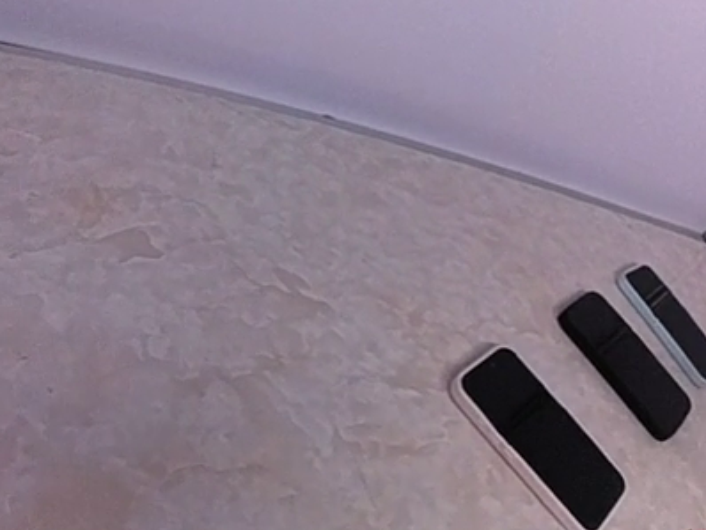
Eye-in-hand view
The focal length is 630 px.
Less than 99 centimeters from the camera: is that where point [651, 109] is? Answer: Yes.
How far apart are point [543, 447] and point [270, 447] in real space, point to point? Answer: 19.5 centimeters.
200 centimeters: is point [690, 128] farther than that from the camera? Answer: No.
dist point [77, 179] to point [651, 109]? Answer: 62.1 centimeters.
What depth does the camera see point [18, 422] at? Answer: 28.7 centimeters.
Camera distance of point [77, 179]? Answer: 41.2 centimeters.
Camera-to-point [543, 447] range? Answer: 41.3 centimeters.
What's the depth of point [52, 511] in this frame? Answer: 26.6 centimeters.
